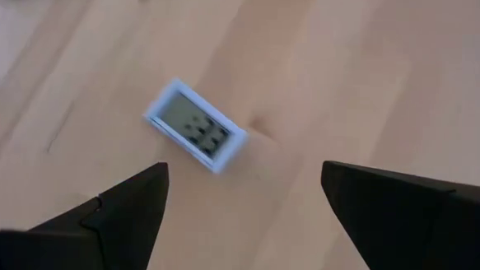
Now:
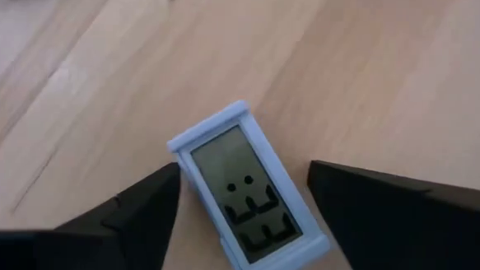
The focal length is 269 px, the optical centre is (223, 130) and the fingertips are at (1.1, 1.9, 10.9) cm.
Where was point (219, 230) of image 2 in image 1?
[188, 148]
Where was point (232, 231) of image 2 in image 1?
[197, 147]
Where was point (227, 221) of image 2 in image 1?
[193, 144]
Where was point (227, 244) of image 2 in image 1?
[197, 155]
